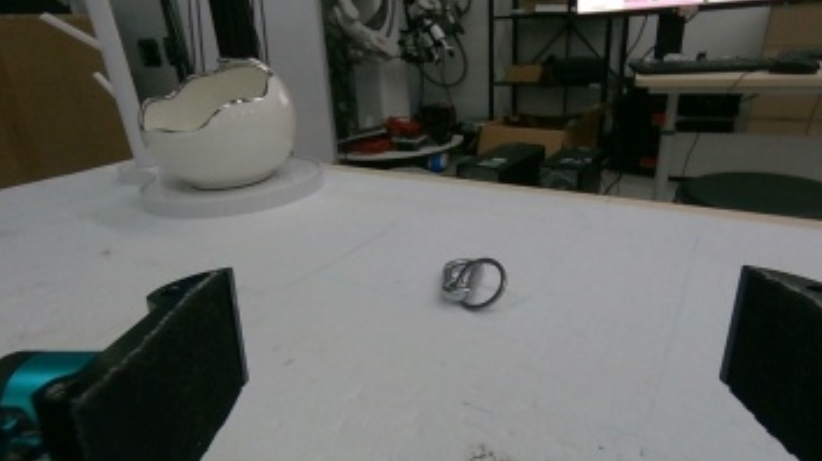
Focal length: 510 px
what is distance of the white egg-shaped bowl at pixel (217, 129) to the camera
~16.0 in
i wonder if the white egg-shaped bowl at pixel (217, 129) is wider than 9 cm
yes
